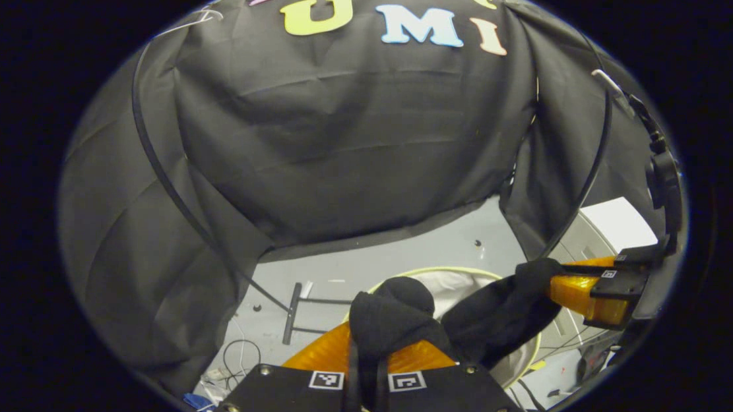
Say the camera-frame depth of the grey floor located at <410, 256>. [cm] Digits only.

103.3

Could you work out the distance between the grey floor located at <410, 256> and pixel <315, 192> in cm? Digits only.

59.3

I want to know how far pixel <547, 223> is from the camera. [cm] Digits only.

87.6

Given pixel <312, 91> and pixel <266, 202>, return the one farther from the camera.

pixel <266, 202>

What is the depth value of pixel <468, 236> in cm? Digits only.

108.1

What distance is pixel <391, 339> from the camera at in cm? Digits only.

9.3

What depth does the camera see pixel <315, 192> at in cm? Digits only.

95.7

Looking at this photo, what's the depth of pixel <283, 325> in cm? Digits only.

77.7

